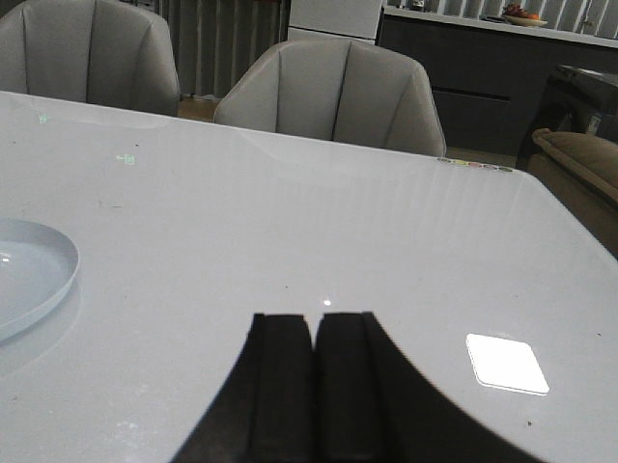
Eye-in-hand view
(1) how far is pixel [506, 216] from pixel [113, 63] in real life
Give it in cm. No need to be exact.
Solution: 94 cm
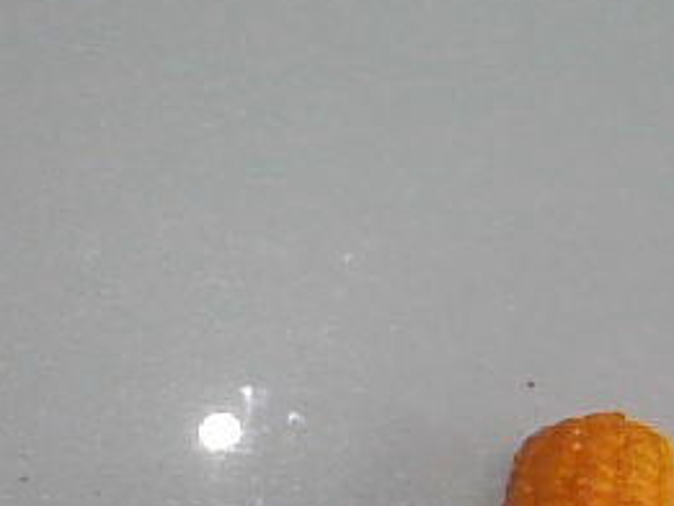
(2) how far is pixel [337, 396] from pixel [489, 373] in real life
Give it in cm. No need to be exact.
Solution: 4 cm
